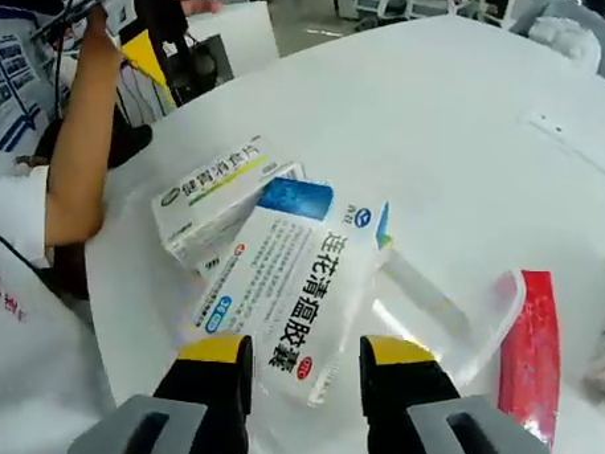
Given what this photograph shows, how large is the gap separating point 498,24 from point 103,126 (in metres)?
2.33

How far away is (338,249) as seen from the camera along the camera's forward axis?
0.15 metres

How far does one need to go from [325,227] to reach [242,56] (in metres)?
1.97

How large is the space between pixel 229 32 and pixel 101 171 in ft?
5.72

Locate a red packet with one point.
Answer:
(534,354)

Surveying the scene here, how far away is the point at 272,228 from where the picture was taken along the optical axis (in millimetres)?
166

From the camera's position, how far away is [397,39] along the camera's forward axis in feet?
1.67

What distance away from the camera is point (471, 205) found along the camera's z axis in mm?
221

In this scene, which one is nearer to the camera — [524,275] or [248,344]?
[248,344]

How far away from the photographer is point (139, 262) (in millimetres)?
252

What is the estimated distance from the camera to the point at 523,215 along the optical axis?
0.20 metres

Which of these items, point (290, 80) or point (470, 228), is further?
point (290, 80)

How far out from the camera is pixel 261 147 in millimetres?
218

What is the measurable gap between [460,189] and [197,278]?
252mm

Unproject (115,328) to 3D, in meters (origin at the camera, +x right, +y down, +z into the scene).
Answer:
(-0.176, 0.099, 0.211)

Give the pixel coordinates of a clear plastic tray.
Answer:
(454, 314)

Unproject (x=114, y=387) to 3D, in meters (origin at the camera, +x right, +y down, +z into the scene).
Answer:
(-0.164, 0.143, 0.175)

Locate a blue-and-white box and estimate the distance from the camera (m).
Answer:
[282,287], 0.143 m

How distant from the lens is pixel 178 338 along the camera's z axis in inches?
7.83

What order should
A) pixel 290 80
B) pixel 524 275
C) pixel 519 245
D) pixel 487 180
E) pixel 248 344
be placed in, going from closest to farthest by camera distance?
pixel 248 344, pixel 524 275, pixel 519 245, pixel 487 180, pixel 290 80
